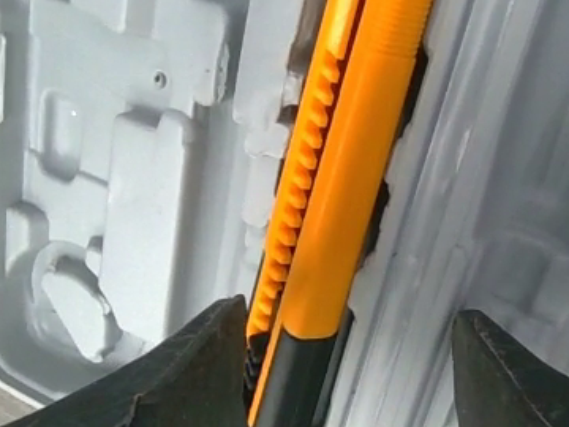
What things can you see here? I can see an orange and black utility knife, a grey molded plastic tray or case, some clear plastic, and two dark gripper fingers.
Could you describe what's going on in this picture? A close-up view looks down on an orange and black tool with a ridged strip along one side, lying in a pale grey molded plastic tray or case. Two dark gripper fingers reach in from the bottom edge, one on either side of the tool's black end. Clear, shiny plastic runs along the right side.
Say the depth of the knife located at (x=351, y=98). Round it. about 14 cm
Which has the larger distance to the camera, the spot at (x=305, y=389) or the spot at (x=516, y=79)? the spot at (x=305, y=389)
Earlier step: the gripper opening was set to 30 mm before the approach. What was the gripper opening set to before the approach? 30 mm
